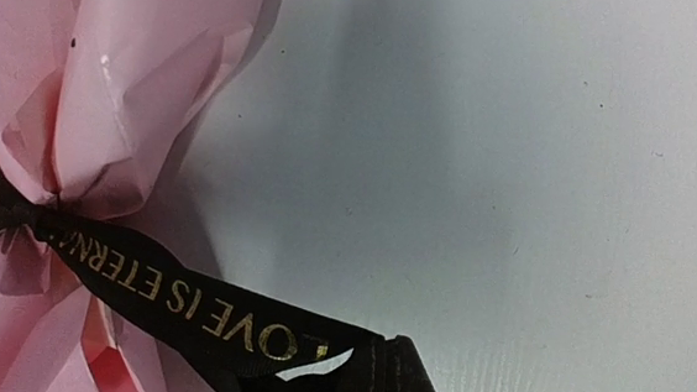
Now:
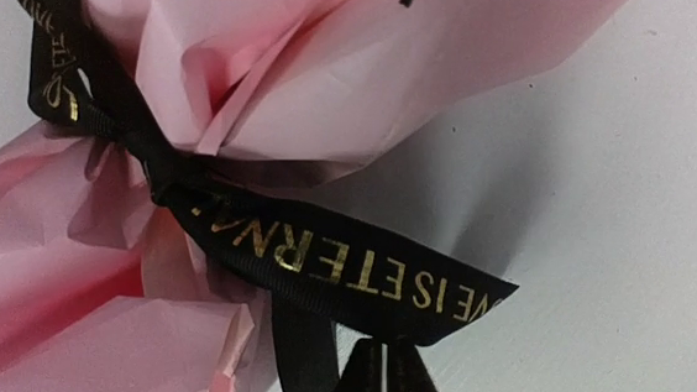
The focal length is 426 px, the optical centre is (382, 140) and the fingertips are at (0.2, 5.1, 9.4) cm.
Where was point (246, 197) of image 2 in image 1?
[81, 224]
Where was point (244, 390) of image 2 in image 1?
[147, 364]
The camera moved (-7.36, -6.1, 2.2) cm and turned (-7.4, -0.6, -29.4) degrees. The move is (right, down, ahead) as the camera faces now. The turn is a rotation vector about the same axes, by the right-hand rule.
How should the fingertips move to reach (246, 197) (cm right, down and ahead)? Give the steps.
Match in image 1: (81, 224)
Lens distortion: too large to triangulate
Estimated depth ≈ 10.8 cm
Right of the camera ≈ -3.6 cm
Down from the camera ≈ 1.5 cm
From the fingertips = (right, down, depth) − fingertips = (-3.6, 1.5, 10.8) − (0.2, 5.1, 9.4) = (-3.8, -3.6, 1.4) cm
Is that point where the fingertips would close? no
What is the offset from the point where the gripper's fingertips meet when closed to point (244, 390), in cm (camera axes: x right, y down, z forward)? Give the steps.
Match in image 1: (147, 364)
Lens distortion: too large to triangulate
Estimated depth ≈ 10.9 cm
Right of the camera ≈ -4.2 cm
Down from the camera ≈ 7.5 cm
From the fingertips = (right, down, depth) − fingertips = (-4.2, 7.5, 10.9) − (0.2, 5.1, 9.4) = (-4.4, 2.4, 1.5) cm
Is that point where the fingertips would close? no
